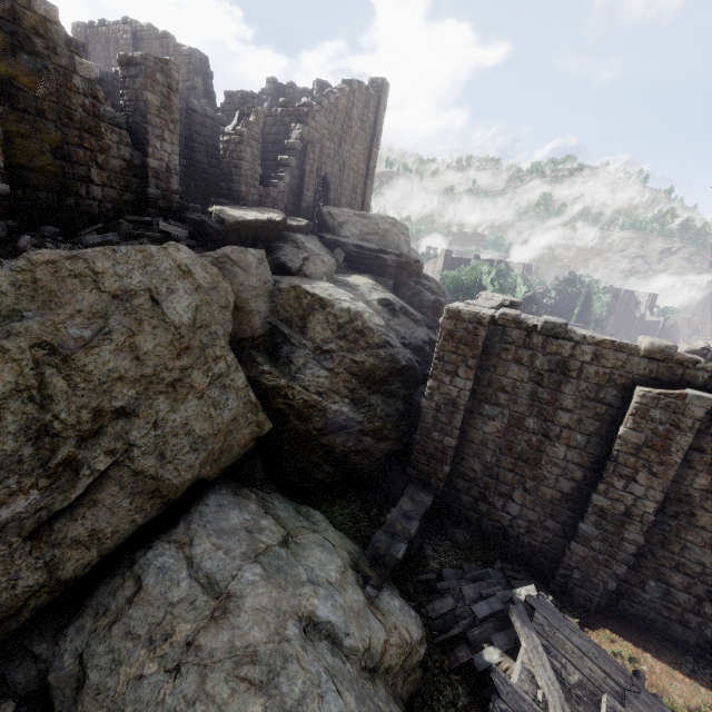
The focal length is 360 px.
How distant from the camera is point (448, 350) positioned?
34.9 ft

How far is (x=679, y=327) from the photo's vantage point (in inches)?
2721

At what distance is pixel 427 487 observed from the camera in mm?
11883

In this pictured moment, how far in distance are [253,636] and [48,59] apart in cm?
1476

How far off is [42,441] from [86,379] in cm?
132

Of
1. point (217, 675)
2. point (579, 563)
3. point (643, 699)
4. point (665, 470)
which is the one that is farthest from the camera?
point (579, 563)

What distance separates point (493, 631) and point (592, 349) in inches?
284

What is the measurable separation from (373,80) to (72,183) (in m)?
24.4

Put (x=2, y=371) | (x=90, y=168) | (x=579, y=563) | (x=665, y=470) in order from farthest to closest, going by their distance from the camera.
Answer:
(x=90, y=168) → (x=579, y=563) → (x=665, y=470) → (x=2, y=371)

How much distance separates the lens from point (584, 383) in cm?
940

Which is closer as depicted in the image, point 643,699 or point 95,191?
point 643,699

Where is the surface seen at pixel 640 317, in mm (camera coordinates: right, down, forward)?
(56190, -7587, 70375)

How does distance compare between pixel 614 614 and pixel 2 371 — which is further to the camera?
pixel 614 614

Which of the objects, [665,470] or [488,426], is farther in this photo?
[488,426]

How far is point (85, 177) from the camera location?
1109cm

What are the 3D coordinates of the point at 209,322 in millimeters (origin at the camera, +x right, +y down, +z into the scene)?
(-4000, -928, 9734)

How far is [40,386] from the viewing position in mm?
6797

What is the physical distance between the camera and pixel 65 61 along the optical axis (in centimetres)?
994

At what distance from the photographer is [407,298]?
70.9 ft

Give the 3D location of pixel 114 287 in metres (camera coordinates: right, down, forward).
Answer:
(-5.48, -1.55, 8.06)

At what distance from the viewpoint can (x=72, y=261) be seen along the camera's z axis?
768 centimetres

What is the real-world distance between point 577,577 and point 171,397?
1203cm

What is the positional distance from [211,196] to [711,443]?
80.9 feet
